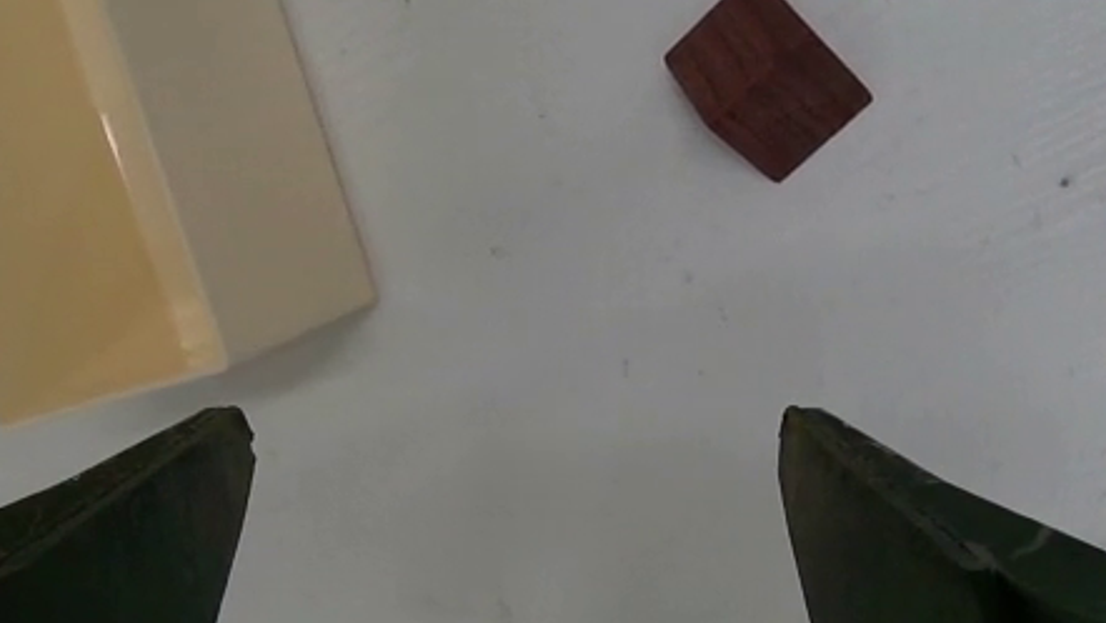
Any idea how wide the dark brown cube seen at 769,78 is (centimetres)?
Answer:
4.0 cm
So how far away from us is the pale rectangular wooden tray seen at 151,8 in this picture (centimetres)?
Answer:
21.1 cm
